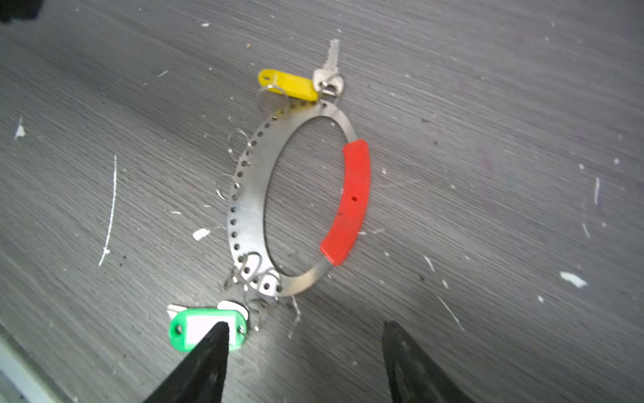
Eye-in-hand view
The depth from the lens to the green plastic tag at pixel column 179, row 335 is 14 cm.
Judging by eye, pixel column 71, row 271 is 16 cm from the camera.
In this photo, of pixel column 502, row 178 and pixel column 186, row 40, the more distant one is pixel column 186, row 40.
